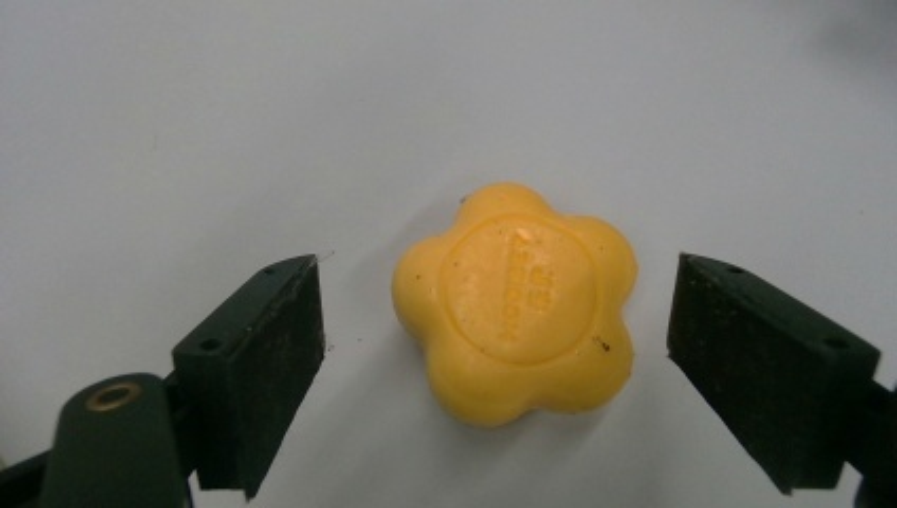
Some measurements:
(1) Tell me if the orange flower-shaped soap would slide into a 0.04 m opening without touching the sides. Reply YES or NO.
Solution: NO
